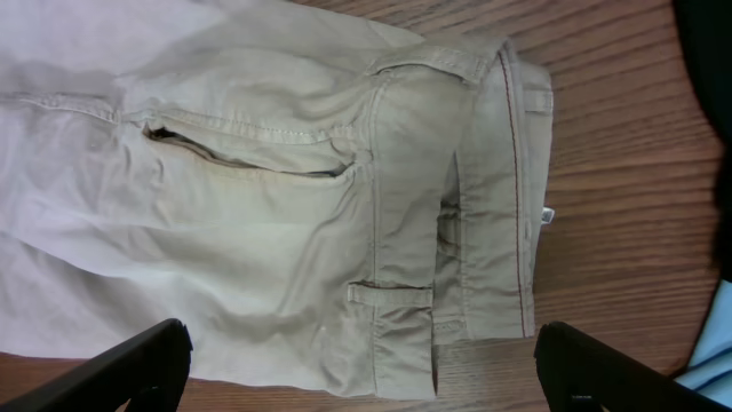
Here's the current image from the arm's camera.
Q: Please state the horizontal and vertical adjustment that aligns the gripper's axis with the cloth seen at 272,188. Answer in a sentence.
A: The in-plane displacement from the gripper axis to the cloth seen at 272,188 amounts to 2.4 in left and 0.8 in down.
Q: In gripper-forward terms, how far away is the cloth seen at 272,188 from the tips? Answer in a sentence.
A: Along where the gripper points, the separation between its tips and the cloth seen at 272,188 is 6.1 in.
